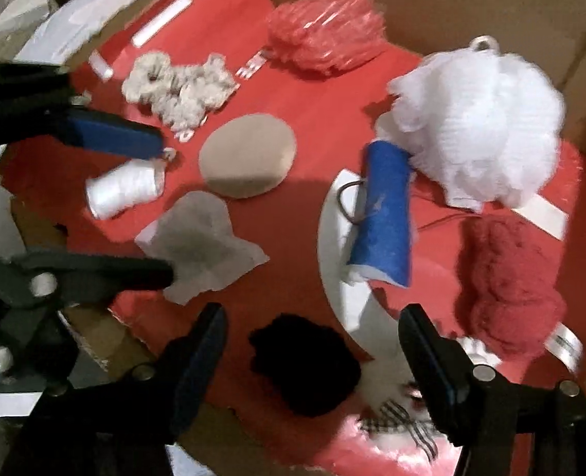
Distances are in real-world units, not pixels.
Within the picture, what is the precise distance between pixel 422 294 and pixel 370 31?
0.524 feet

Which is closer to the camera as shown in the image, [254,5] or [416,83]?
[416,83]

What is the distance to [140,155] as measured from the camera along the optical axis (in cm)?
13.8

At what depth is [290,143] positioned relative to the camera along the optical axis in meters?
0.164

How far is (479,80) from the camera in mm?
105

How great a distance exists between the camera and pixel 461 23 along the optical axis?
0.148 metres

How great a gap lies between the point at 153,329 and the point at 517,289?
0.555 ft

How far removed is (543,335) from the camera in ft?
0.332

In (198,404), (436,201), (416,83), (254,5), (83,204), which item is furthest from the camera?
(254,5)

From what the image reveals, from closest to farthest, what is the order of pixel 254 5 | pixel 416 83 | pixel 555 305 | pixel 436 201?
pixel 555 305 → pixel 416 83 → pixel 436 201 → pixel 254 5

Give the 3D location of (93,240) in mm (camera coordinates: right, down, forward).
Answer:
(-124, 3, 169)

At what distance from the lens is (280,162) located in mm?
162

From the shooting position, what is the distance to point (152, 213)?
17.5 centimetres

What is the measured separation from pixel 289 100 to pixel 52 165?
0.572 feet

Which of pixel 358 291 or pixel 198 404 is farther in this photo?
pixel 358 291

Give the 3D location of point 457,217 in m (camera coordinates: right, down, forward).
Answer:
(0.087, -0.010, 0.152)

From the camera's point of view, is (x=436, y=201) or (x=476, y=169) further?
(x=436, y=201)

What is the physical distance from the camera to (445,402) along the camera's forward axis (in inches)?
2.66

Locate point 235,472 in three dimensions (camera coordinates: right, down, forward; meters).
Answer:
(-0.023, 0.089, 0.096)

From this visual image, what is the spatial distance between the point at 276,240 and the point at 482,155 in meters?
0.106

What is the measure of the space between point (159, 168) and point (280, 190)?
0.075 metres

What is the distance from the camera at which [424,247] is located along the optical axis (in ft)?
0.493

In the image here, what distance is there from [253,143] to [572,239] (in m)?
0.201
